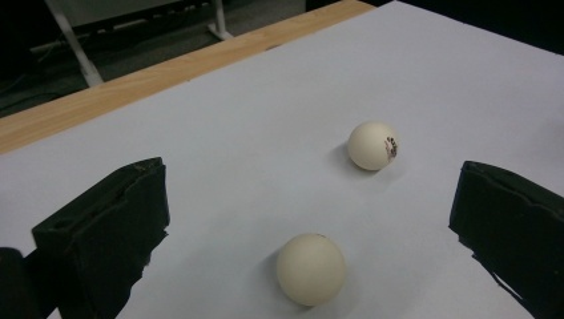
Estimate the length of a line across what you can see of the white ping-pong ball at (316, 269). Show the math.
Actual size ≈ 3.8 cm
Endpoints: (277, 269), (345, 269)
Size in the image = 345 − 277 = 68 px
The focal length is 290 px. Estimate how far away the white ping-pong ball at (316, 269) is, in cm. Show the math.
Depth = focal length × actual size ÷ size in the image = 290 × 3.8 ÷ 68 = 16.2 cm
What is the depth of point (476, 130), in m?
0.279
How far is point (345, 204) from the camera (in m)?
0.223
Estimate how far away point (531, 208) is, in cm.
6.3
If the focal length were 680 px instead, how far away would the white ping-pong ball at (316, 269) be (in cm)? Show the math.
Depth = focal length × actual size ÷ size in the image = 680 × 3.8 ÷ 68 = 38.0 cm
